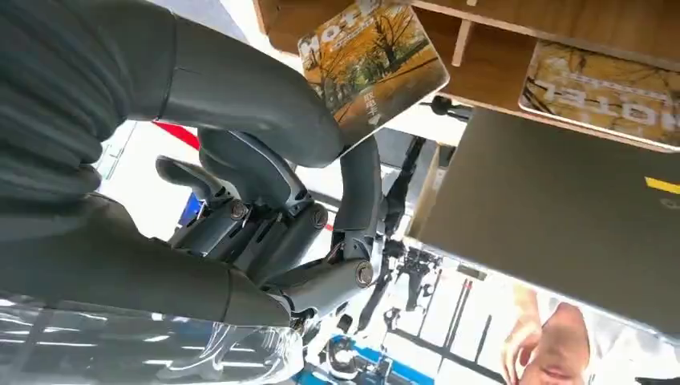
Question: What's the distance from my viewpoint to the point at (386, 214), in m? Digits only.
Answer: 2.063

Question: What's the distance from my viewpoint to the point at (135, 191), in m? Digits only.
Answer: 3.150

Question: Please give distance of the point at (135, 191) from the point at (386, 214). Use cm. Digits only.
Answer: 240.7

